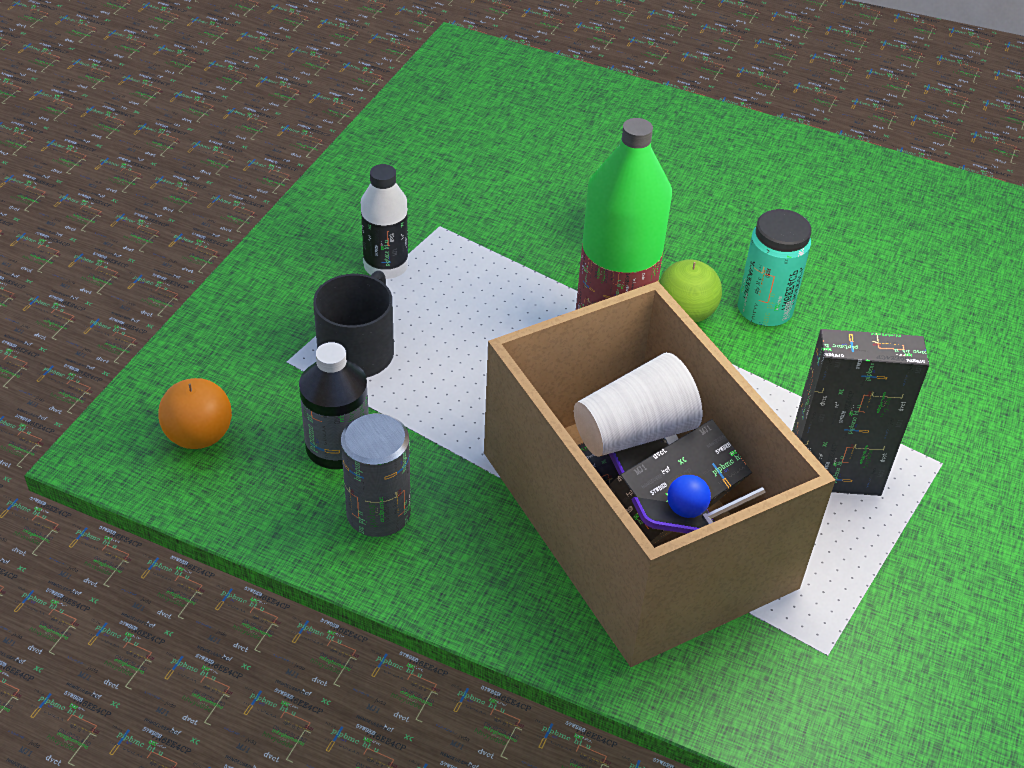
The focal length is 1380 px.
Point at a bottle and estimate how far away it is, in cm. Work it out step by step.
Position in the image: (384, 224)
Edges: (362, 221), (407, 221)
Apparent size = 407 - 362 = 45 px
Physical size ≈ 5.3 cm
Depth = focal length * physical size / apparent size = 1380 * 5.3 / 45 = 162.5 cm
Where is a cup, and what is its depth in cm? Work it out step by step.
Position in the image: (640, 407)
Edges: (582, 439), (694, 383)
Apparent size = sqrt((694 - 582)^2 + (439 - 383)^2) = 125 px
Physical size ≈ 12.0 cm
Depth = focal length * physical size / apparent size = 1380 * 12.0 / 125 = 132.5 cm
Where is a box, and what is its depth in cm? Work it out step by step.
Position in the image: (860, 404)
Edges: (802, 393), (908, 422)
Apparent size = sqrt((908 - 802)^2 + (422 - 393)^2) = 110 px
Physical size ≈ 10.9 cm
Depth = focal length * physical size / apparent size = 1380 * 10.9 / 110 = 136.7 cm
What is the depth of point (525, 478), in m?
1.400
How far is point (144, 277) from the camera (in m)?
3.046
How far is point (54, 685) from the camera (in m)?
2.336
